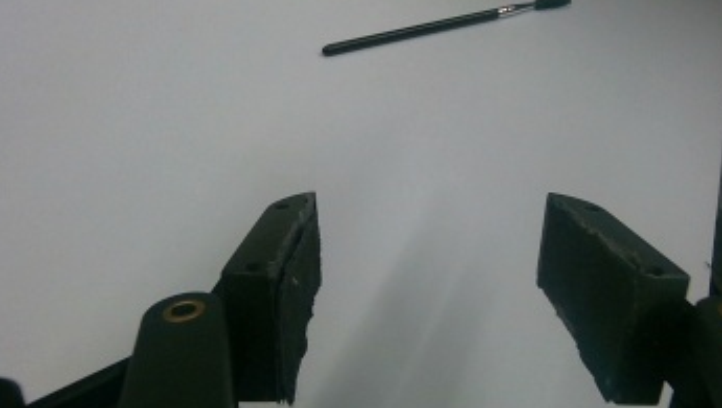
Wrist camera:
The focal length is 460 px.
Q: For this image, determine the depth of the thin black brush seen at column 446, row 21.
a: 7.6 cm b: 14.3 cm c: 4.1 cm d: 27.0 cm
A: d
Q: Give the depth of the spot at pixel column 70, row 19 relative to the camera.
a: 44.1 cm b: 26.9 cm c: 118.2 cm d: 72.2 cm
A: b
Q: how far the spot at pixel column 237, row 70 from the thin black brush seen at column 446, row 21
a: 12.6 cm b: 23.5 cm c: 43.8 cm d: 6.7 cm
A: a
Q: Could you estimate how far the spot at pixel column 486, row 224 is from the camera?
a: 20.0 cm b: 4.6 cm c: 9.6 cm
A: a
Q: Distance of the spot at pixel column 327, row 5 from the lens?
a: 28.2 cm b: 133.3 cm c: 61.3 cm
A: a
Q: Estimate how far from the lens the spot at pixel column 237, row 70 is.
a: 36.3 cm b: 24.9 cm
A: b
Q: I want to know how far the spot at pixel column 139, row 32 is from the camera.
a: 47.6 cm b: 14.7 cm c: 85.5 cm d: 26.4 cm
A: d
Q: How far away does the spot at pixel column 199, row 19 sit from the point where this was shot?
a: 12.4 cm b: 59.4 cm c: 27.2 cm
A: c
